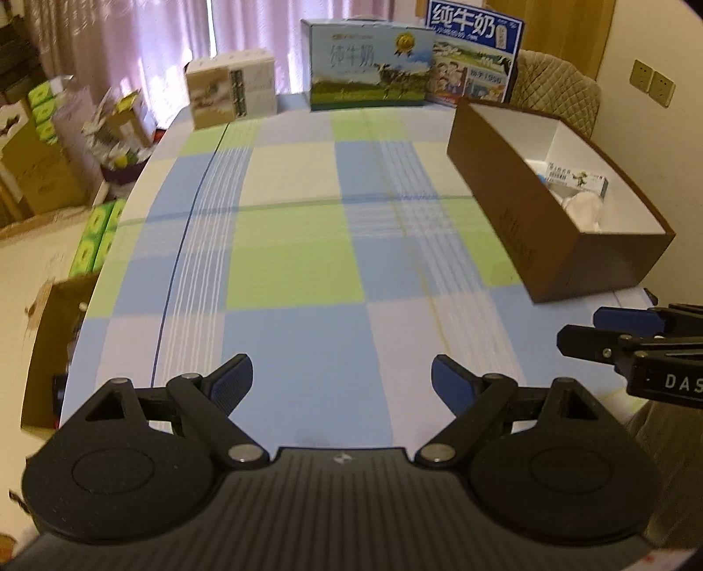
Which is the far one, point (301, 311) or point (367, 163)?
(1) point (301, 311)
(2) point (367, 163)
(2)
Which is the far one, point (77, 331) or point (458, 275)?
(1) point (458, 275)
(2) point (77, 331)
(2)
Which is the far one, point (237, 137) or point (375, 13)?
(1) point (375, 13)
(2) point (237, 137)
(1)
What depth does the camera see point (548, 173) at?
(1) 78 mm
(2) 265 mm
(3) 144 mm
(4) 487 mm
(4)
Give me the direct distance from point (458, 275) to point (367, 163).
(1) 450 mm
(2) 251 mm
(2)
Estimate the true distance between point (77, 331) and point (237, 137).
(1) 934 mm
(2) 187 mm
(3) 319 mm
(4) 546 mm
(4)
